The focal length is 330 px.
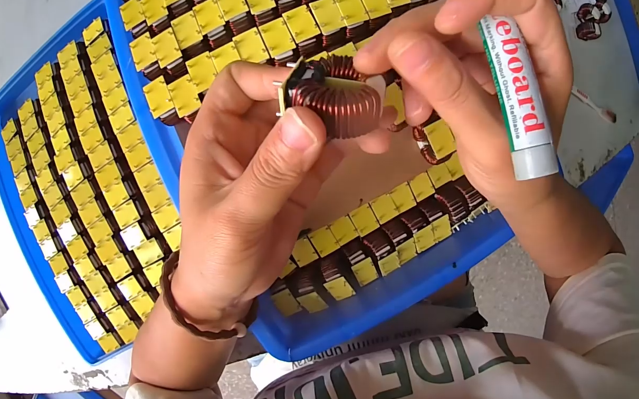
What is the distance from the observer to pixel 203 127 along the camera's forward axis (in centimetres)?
13.4

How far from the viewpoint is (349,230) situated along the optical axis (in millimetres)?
266

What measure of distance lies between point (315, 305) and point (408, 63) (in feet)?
0.70

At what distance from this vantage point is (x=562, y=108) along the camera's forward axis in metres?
0.10

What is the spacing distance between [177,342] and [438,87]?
21.7 cm

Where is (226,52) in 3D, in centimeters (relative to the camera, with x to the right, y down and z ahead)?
(-6.4, -9.5, 19.5)

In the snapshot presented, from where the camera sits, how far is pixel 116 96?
23.2cm

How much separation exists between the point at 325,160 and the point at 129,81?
0.16 meters

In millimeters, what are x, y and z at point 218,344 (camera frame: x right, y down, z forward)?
(-70, 101, 203)

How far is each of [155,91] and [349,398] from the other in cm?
24.8

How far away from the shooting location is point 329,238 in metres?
0.27

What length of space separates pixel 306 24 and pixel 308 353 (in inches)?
9.33

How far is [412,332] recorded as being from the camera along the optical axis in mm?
354

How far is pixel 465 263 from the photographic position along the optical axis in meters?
0.23

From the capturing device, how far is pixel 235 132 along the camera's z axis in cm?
13.7

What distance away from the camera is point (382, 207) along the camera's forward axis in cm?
26.5

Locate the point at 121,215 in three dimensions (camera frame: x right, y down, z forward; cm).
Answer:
(-17.2, 2.0, 24.8)
